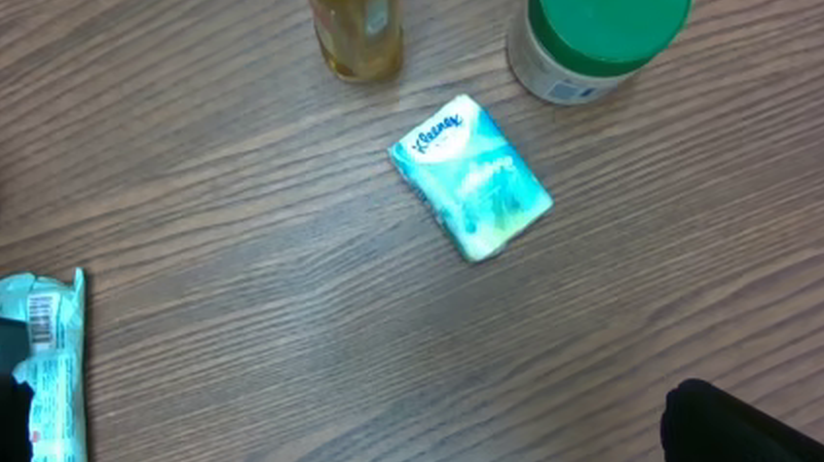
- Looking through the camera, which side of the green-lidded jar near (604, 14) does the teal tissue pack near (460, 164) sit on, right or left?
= left
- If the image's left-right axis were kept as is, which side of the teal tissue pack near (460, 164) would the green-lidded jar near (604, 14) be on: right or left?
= right
